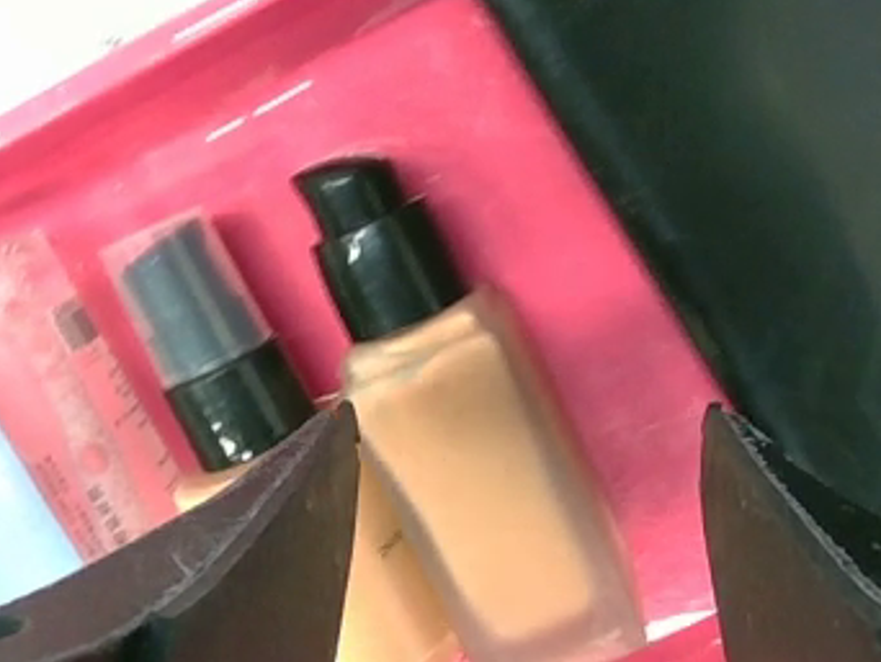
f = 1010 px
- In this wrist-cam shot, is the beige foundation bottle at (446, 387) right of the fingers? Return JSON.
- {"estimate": false}
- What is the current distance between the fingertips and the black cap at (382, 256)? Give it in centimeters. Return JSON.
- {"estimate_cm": 4.8}
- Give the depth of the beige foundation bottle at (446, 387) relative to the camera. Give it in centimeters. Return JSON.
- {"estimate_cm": 17.3}
